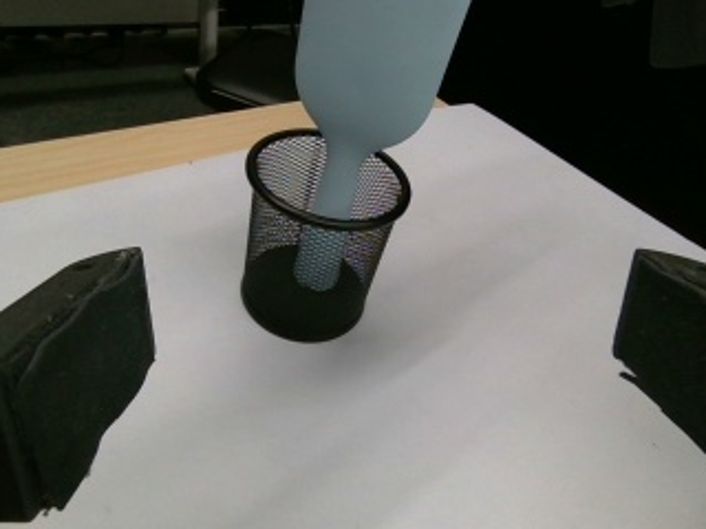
Given 60 centimetres, is the surface at (285, 402) nearer the camera than that? Write 1 for yes and 0 for no.

1

Is the brush located at (360, 100) less than 10 centimetres out from the lens? Write 1 for yes and 0 for no.

0

Tell me the distance between the brush located at (360, 100) and the cup located at (327, 234). A rough figure will do.

Roughly 7 centimetres.

Depth of the surface at (115, 497) from the viewer? A rough figure will do.

Estimated at 21 centimetres.

